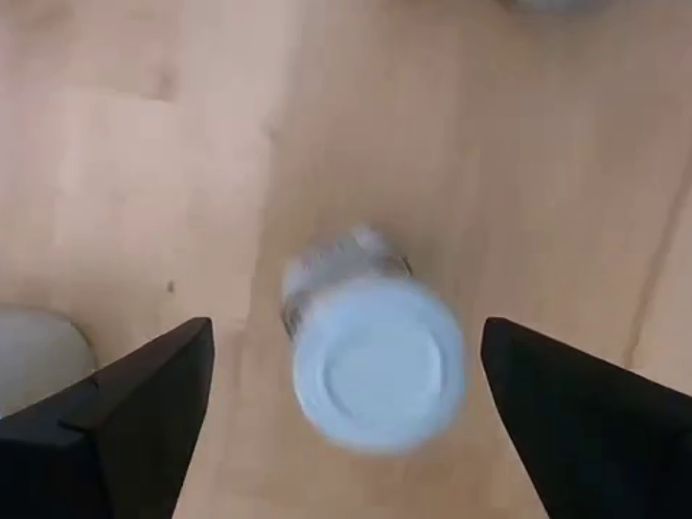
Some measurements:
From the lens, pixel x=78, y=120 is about 7.6 inches away.
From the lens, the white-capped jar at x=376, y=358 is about 4.5 inches away.
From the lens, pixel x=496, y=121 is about 8.5 inches away.
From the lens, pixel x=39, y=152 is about 7.6 inches away.
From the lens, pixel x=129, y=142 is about 7.8 inches away.
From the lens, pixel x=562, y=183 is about 8.8 inches away.
